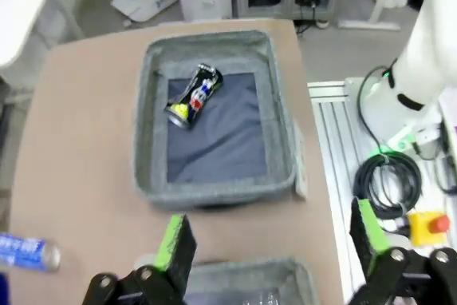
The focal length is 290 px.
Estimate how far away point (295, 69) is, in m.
0.55
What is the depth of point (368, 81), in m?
0.69
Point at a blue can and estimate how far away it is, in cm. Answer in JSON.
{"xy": [27, 253], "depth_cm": 33.6}
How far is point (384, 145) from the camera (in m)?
0.61
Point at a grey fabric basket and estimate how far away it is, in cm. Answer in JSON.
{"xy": [240, 53], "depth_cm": 52.6}
